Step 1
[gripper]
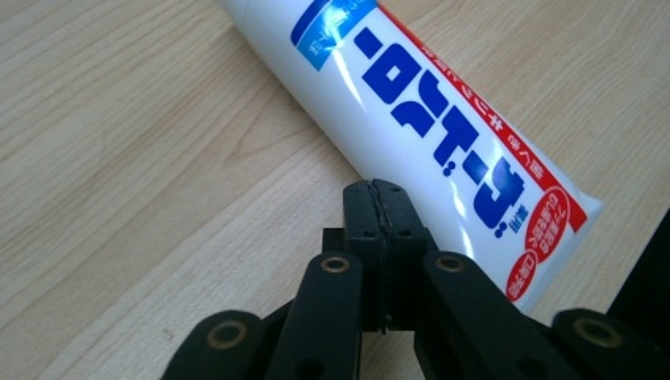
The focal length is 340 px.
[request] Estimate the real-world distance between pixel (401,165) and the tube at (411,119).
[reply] ~0.8 inches
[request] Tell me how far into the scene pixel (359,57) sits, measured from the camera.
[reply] ~4.1 inches
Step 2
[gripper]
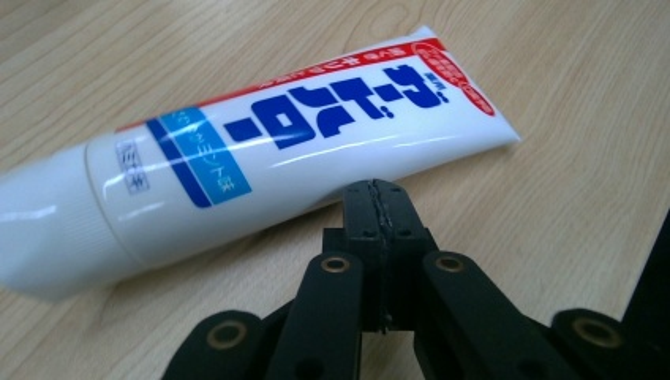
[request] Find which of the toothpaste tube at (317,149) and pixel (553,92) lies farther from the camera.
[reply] pixel (553,92)
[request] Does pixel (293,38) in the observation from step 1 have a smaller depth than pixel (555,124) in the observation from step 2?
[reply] yes
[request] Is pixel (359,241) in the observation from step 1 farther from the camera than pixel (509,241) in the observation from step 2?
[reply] no
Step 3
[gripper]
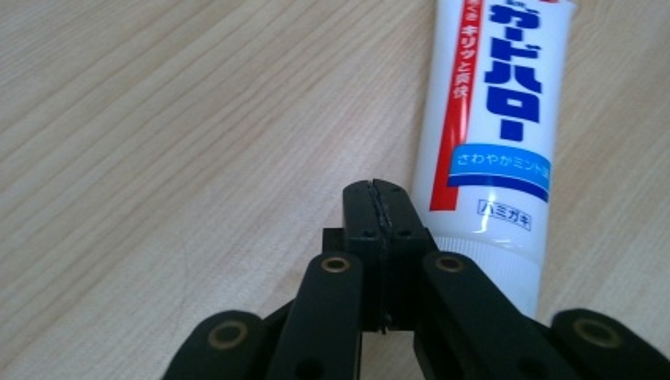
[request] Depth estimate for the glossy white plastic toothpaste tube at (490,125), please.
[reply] ~4.4 inches
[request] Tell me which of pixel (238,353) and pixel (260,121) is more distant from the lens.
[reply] pixel (260,121)
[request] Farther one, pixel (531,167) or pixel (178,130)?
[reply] pixel (178,130)
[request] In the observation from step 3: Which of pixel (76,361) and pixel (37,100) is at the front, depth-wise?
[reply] pixel (76,361)
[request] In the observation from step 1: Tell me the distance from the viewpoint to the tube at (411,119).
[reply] ~4.1 inches
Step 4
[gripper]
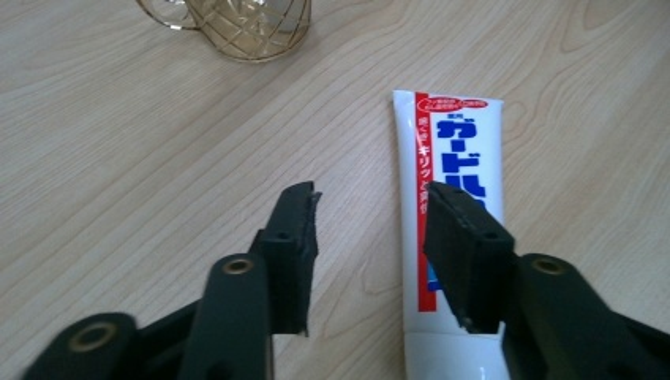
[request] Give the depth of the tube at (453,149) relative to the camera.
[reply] ~6.4 inches
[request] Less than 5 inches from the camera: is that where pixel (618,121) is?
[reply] no
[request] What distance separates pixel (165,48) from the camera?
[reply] ~8.4 inches
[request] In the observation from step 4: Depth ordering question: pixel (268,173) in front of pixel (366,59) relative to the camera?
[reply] yes
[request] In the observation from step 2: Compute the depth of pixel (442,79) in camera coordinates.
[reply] ~4.9 inches
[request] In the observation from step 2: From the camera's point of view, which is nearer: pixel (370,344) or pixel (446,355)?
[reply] pixel (446,355)
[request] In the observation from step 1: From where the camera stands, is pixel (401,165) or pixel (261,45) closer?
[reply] pixel (401,165)
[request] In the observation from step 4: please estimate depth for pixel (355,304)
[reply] ~6.2 inches
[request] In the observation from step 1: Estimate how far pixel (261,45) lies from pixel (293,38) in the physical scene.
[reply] ~0.6 inches
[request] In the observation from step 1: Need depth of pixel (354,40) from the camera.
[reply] ~4.1 inches
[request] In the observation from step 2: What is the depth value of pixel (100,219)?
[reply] ~3.4 inches
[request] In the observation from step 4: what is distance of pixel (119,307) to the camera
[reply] ~6.1 inches
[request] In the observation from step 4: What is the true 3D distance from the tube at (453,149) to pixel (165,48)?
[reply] ~7.2 inches
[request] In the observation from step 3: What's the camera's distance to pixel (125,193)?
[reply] ~5.1 inches
